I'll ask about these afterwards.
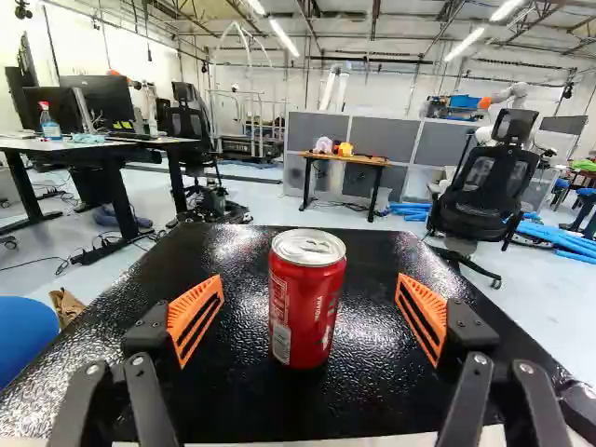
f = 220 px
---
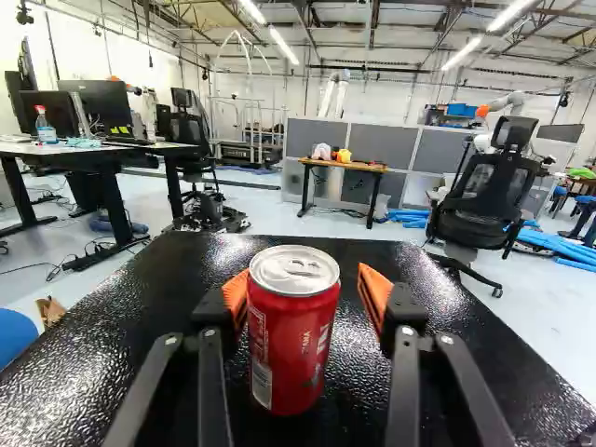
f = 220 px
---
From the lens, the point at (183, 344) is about 0.12 m away.
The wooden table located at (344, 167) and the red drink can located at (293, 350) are 2.41 m apart.
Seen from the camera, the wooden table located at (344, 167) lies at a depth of 2.38 m.
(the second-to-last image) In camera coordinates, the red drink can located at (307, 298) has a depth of 0.16 m.
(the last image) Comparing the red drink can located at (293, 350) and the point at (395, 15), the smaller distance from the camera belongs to the red drink can located at (293, 350).
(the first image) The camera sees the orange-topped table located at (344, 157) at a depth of 2.58 m.
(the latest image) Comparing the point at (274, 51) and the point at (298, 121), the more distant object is the point at (274, 51).
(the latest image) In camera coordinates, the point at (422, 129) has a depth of 2.58 m.
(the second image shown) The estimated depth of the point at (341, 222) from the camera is 2.77 m.
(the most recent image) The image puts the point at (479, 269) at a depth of 2.00 m.
